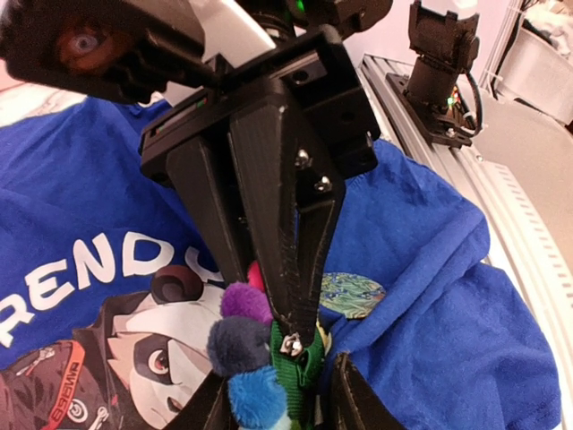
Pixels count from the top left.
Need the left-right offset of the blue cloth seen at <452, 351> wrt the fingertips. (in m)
0.087 to the right

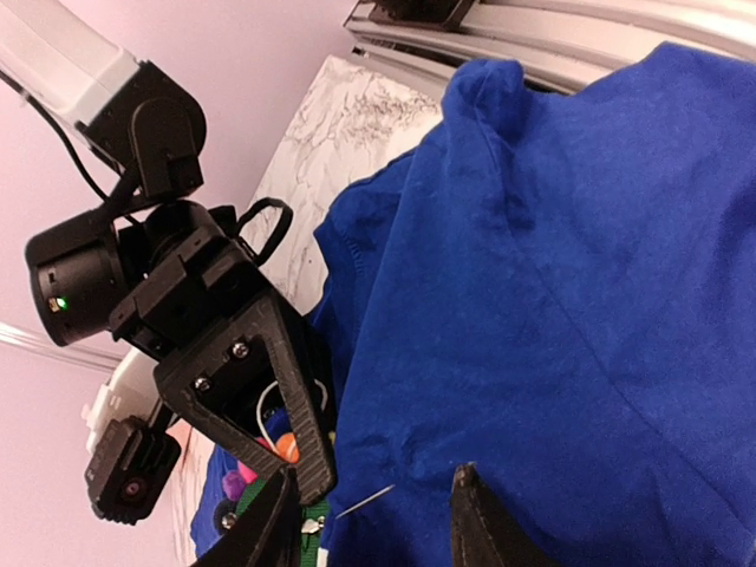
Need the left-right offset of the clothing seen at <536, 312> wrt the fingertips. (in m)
0.051 to the right

